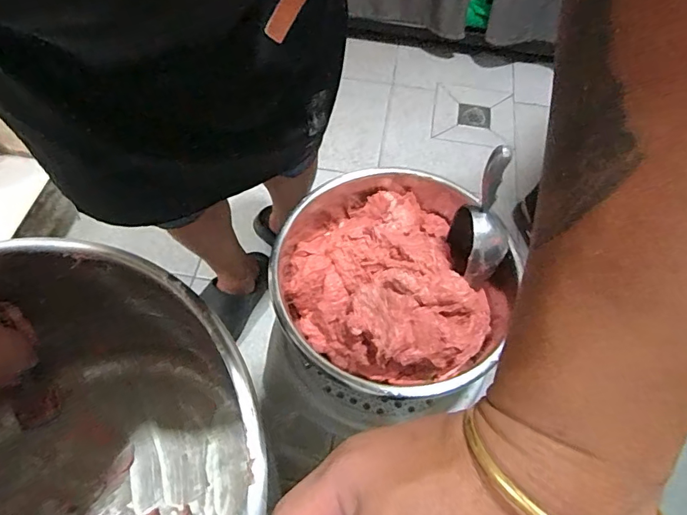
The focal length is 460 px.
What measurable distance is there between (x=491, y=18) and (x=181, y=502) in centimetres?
149.6

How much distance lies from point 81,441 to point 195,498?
184mm

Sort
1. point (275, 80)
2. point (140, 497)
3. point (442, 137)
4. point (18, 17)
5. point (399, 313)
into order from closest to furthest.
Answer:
point (18, 17) < point (399, 313) < point (275, 80) < point (140, 497) < point (442, 137)

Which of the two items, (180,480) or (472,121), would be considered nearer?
(180,480)

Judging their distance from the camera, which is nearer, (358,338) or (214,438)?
(358,338)

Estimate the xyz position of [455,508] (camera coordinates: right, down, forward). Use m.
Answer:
(0.035, 0.078, 0.142)

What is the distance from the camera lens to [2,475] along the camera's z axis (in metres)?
0.602

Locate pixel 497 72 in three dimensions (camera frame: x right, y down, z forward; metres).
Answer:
(0.503, -0.605, 1.493)

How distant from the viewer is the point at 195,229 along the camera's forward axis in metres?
0.867

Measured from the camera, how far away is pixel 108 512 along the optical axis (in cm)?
58.4

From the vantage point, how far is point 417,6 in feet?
4.719

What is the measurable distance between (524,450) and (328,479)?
0.069 m

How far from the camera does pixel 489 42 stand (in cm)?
145.2

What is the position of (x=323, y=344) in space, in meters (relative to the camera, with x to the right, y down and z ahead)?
(-0.023, 0.099, 0.522)

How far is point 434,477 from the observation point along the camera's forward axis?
0.149m

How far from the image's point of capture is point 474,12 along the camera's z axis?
4.617 feet

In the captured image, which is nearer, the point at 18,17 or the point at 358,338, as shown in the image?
the point at 18,17

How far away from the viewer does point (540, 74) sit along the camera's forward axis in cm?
141.6

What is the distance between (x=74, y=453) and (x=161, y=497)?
0.460ft

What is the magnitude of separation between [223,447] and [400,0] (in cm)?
139.6

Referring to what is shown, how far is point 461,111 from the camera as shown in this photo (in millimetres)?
1456

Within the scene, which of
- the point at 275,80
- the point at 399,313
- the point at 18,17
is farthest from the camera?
the point at 275,80

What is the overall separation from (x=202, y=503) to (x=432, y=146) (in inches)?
44.76
